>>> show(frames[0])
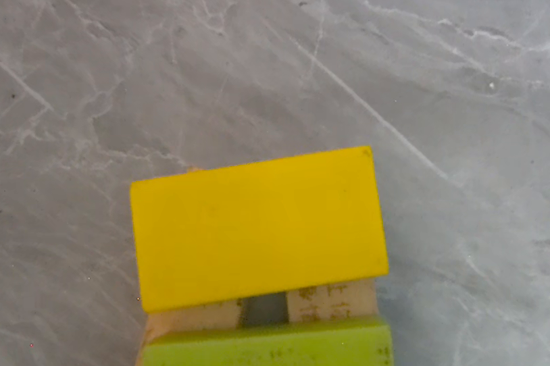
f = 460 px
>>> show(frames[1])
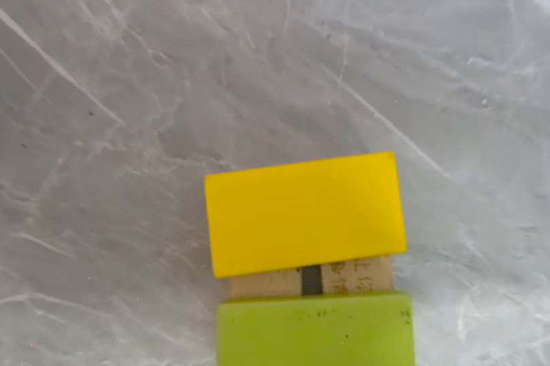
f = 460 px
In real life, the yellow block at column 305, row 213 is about 6.1 centimetres long.
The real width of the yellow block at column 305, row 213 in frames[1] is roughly 3.0 centimetres.
